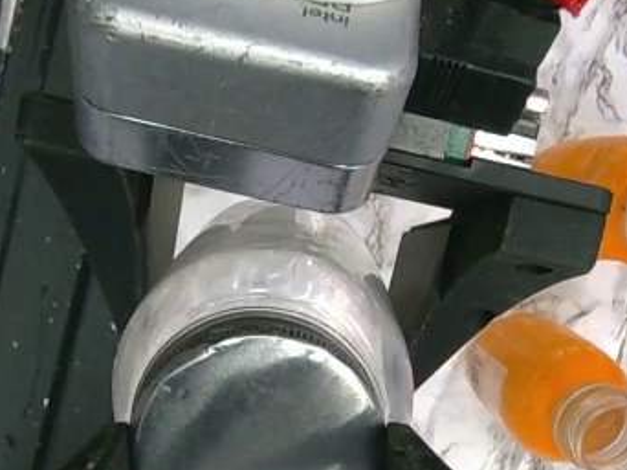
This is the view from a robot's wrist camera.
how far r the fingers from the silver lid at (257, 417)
~0.6 inches.
